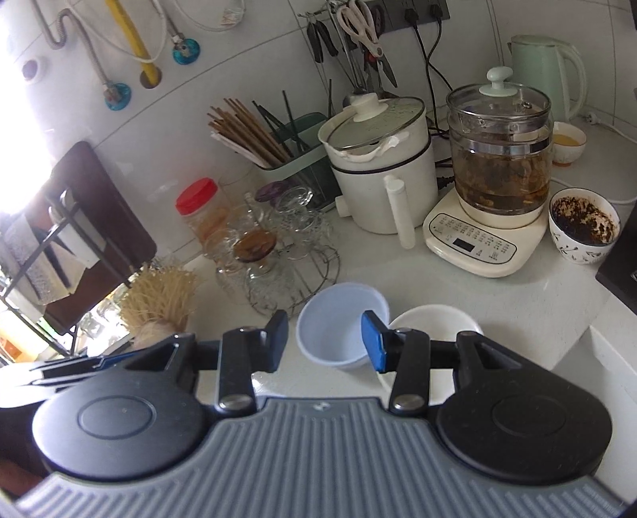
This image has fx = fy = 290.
the white bowl @ (434, 319) z-depth ... 31.9 cm
the blue bowl @ (339, 323) z-depth ... 39.7 cm
the point at (335, 248) z-depth ... 51.4 cm
the point at (487, 247) z-depth ... 35.8 cm
the point at (477, 80) z-depth ... 69.1 cm
the point at (389, 125) z-depth ... 37.1 cm
farther from lens, the point at (114, 87) or the point at (155, 220) ... The point at (155, 220)
